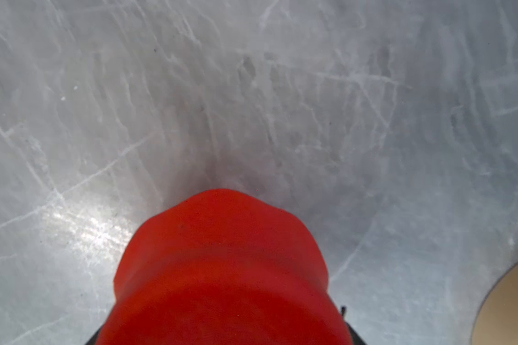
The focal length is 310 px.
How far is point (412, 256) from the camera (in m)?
0.13
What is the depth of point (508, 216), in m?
0.13
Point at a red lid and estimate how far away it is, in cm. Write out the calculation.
Location: (223, 323)
Endpoints: (109, 316), (342, 316)
Apparent size = 342 − 109 = 233 px
Physical size ≈ 4.9 cm
Distance = focal length × physical size ÷ apparent size = 310 × 4.9 ÷ 233 = 6.5 cm
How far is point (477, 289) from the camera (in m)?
0.14
